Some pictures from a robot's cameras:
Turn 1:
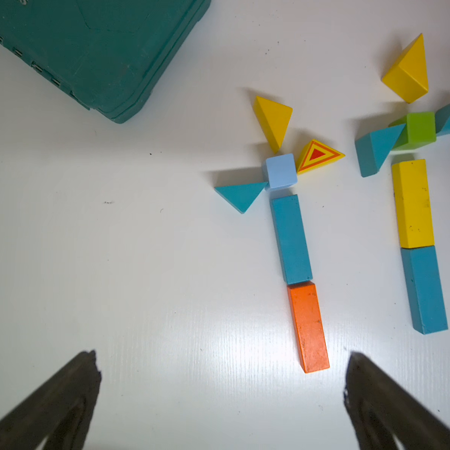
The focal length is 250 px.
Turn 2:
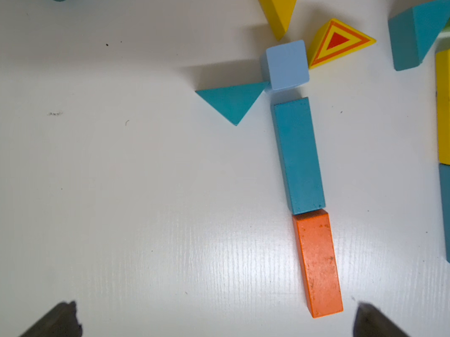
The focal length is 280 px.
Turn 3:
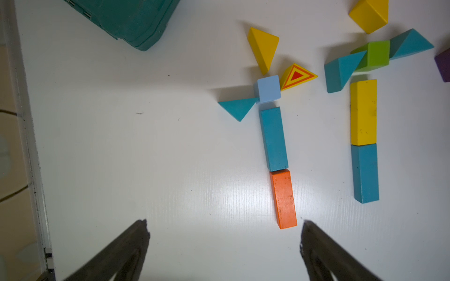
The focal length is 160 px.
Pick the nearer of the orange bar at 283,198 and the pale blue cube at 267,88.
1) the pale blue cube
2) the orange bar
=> 1)
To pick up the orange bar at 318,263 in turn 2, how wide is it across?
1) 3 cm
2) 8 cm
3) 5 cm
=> 1)
